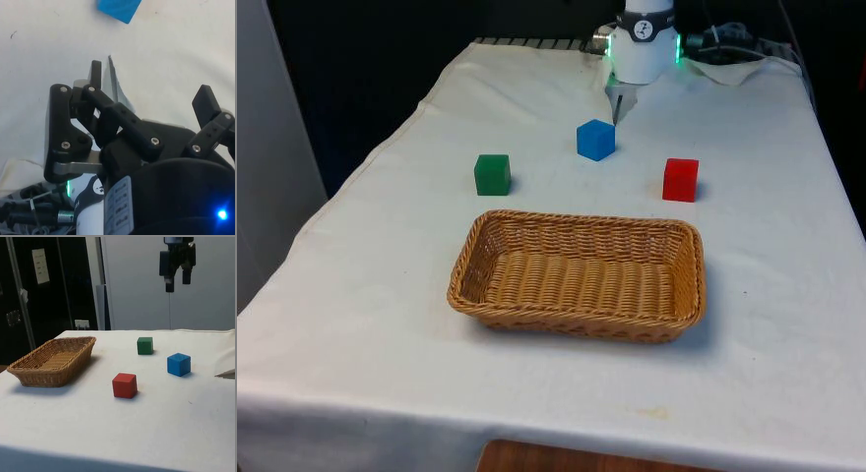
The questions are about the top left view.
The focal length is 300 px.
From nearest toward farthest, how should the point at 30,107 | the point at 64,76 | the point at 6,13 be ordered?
the point at 6,13
the point at 64,76
the point at 30,107

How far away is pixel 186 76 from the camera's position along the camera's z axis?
53.7cm

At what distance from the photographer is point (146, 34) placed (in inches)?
19.05

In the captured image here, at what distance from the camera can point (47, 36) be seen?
47.3cm

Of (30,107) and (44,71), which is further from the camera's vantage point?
(30,107)

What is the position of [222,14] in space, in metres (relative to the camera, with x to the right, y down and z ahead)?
(0.163, -0.161, 0.473)

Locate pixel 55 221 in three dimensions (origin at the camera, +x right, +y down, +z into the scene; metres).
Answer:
(-0.152, 0.253, 0.723)

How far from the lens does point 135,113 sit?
1.895ft

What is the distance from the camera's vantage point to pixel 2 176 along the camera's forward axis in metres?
0.656

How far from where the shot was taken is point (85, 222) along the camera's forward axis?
1.599ft

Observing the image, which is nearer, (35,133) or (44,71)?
(44,71)

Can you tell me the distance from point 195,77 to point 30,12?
0.296m

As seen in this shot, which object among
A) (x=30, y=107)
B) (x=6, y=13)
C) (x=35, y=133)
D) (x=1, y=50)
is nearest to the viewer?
(x=6, y=13)

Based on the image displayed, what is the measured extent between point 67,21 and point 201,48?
8.78 inches

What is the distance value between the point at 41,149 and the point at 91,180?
15.1 centimetres

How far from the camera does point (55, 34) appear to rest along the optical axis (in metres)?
0.473

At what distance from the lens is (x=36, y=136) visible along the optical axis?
23.66 inches

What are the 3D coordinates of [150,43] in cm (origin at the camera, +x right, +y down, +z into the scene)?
(5.5, -12.2, 49.3)

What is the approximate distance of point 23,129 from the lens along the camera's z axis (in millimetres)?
588

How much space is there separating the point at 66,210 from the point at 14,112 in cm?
29.6

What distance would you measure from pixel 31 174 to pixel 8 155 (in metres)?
0.063

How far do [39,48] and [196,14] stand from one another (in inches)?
10.01

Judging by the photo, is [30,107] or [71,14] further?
[30,107]
